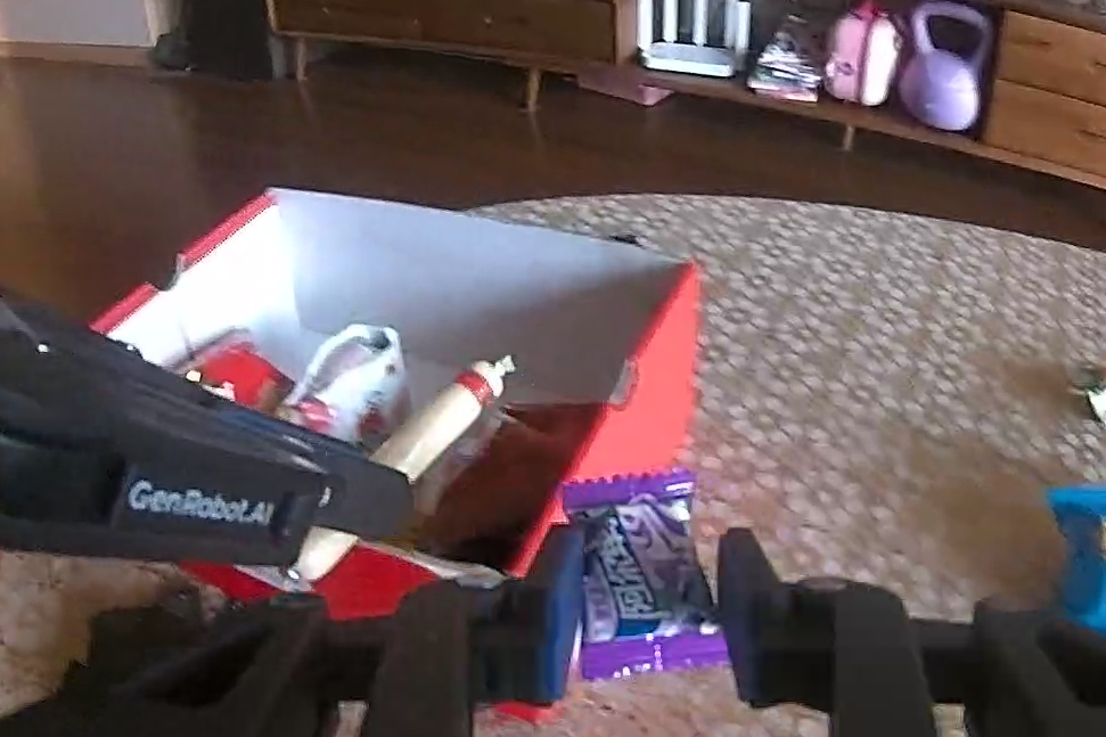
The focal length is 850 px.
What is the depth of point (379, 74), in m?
2.366
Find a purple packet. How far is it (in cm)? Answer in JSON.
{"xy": [649, 606], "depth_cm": 13.4}
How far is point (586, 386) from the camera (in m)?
0.490
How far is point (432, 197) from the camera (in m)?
1.773
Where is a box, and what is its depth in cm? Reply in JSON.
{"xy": [599, 318], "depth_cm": 46.1}
